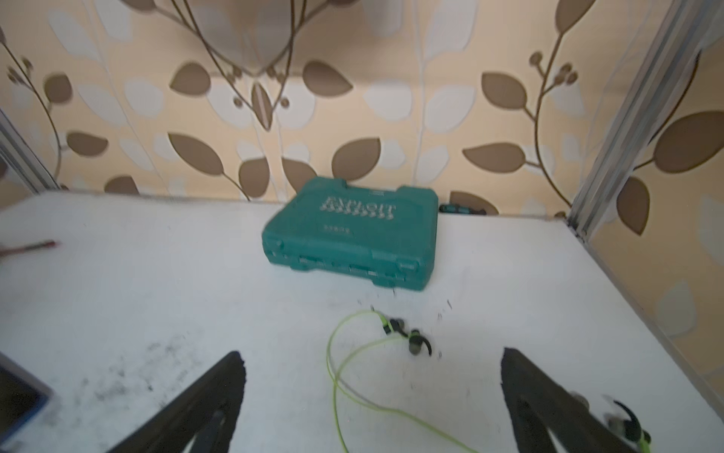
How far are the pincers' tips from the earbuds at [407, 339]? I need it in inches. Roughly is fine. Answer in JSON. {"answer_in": 8}
